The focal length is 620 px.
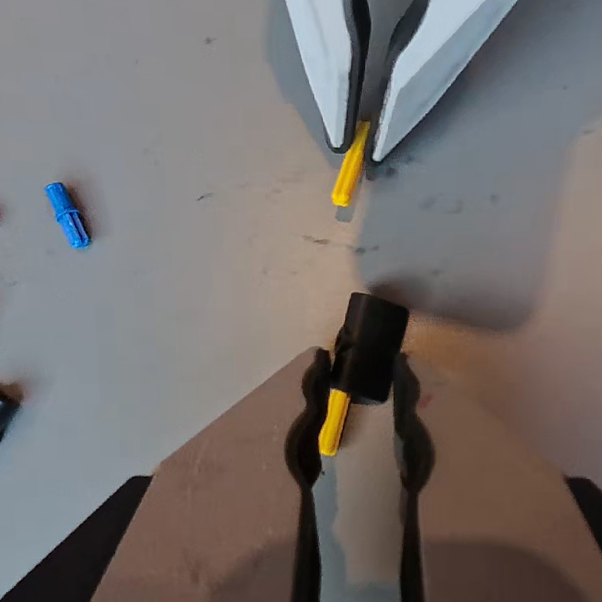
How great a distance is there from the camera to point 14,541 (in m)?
0.15

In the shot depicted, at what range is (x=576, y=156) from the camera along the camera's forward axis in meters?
0.16

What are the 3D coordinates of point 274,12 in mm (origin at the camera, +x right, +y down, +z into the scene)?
(-5, -71, 179)

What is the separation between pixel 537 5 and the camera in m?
0.17

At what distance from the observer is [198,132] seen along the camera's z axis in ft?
0.57

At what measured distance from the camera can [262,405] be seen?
11.1cm

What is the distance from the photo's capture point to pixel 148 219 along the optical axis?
168mm

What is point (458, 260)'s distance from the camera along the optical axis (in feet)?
0.52

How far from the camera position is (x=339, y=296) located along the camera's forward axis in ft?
0.52

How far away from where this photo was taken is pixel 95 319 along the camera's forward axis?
0.16m
